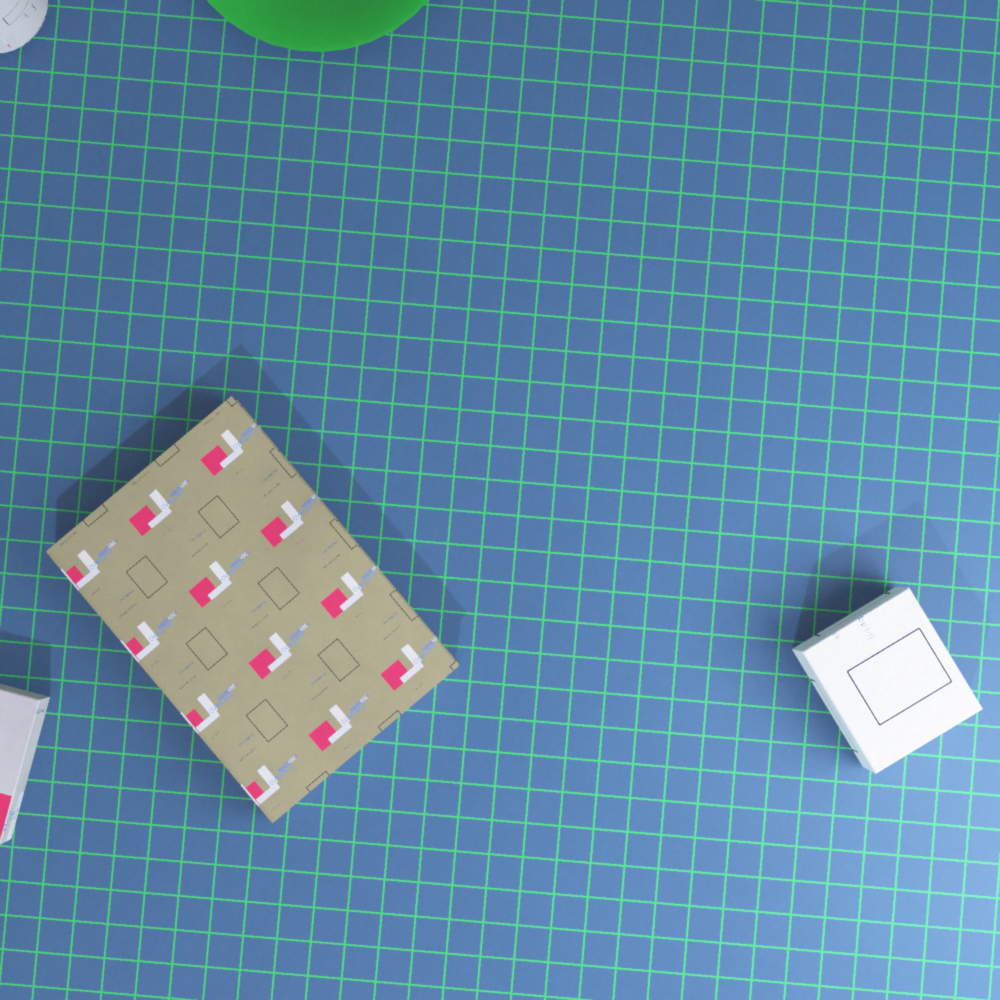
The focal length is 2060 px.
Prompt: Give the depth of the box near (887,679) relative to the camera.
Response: 1.169 m

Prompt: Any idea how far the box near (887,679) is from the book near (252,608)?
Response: 0.366 m

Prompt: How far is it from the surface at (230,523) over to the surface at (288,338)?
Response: 0.117 m

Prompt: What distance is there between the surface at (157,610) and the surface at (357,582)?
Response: 0.117 m

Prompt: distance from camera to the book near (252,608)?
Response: 1.187 m

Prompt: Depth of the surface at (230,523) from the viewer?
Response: 1.189 m

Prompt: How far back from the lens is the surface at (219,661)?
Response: 1.186 m

